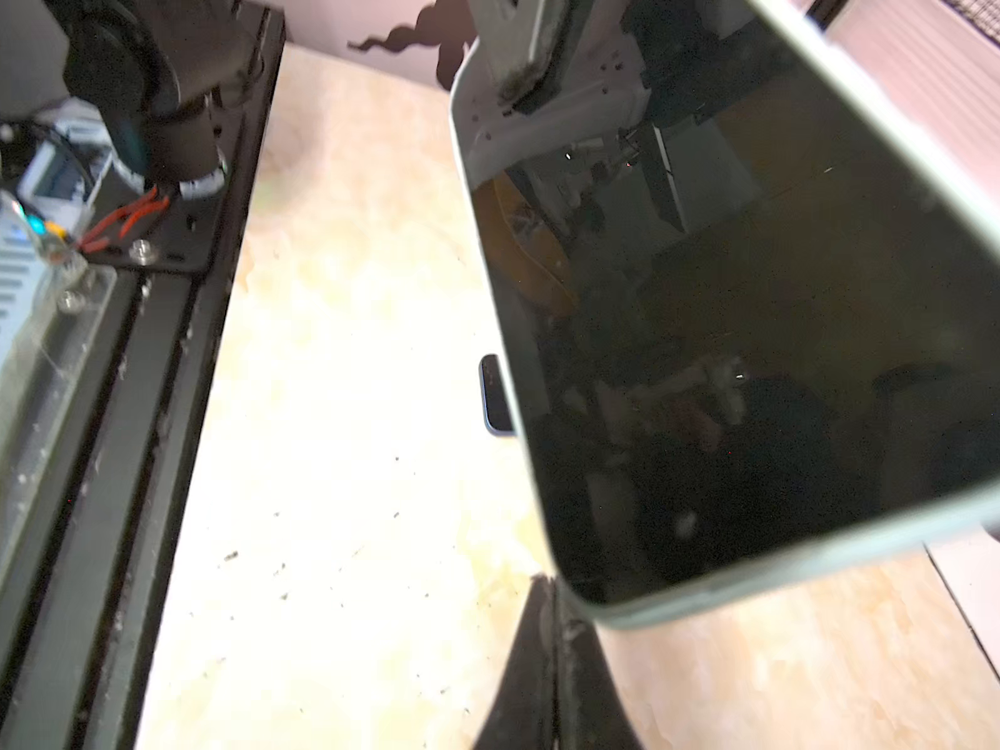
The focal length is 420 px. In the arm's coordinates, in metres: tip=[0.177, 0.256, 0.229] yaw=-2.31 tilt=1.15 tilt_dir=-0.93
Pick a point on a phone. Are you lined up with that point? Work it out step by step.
Phone: pixel (810, 370)
Spot straight below the gripper: (549, 595)
Gap right in the image ≈ 0.003 m
Gap up in the image ≈ 0.013 m
Image right, in the arm's axes = (cos(yaw), sin(yaw)) = (cos(-2.31), sin(-2.31)) = (-0.674, -0.739)
Image up, in the arm's axes = (-sin(yaw), cos(yaw)) = (0.739, -0.674)
Move = gap right * image right + gap up * image up = 0.003 * (-0.674, -0.739) + 0.013 * (0.739, -0.674) = (0.008, -0.011) m
Goal = tip + move = (0.177, 0.256) + (0.008, -0.011) = (0.185, 0.245) m
Distance to move = sqrt(0.008^2 + (-0.011)^2) = 0.014 m
Lined up (within 0.02 m)? 0.014 < 0.02, so yes
